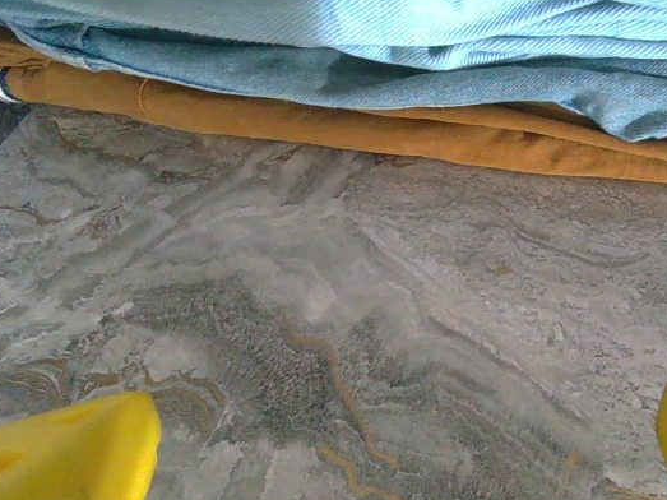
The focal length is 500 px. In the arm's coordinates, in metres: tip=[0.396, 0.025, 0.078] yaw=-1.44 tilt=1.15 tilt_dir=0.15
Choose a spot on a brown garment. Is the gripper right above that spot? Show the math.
Brown garment: pixel (490, 138)
Where the gripper would land: (410, 493)
Gap right in the picture ≈ 0.034 m
Gap up in the picture ≈ 0.126 m
Picture right, in the arm's axes = (cos(yaw), sin(yaw)) = (cos(-1.44), sin(-1.44)) = (0.130, -0.991)
Picture up, in the arm's axes = (-sin(yaw), cos(yaw)) = (0.991, 0.130)
Move = gap right × picture right + gap up × picture up = 0.034 × (0.130, -0.991) + 0.126 × (0.991, 0.130) = (0.129, -0.017) m
Target = tip + move = (0.396, 0.025) + (0.129, -0.017) = (0.525, 0.008) m
Distance to move = √(0.129² + (-0.017)²) = 0.130 m
Lined up (within 0.02 m)? 0.130 ≥ 0.02, so no
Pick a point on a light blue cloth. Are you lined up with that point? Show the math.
Light blue cloth: pixel (427, 17)
Where the gripper would land: (410, 493)
Gap right in the picture ≈ 0.008 m
Gap up in the picture ≈ 0.118 m
Picture right, in the arm's axes = (cos(yaw), sin(yaw)) = (cos(-1.44), sin(-1.44)) = (0.130, -0.991)
Picture up, in the arm's axes = (-sin(yaw), cos(yaw)) = (0.991, 0.130)
Move = gap right × picture right + gap up × picture up = 0.008 × (0.130, -0.991) + 0.118 × (0.991, 0.130) = (0.118, 0.007) m
Target = tip + move = (0.396, 0.025) + (0.118, 0.007) = (0.514, 0.032) m
Distance to move = √(0.118² + 0.007²) = 0.118 m
Lined up (within 0.02 m)? 0.118 ≥ 0.02, so no
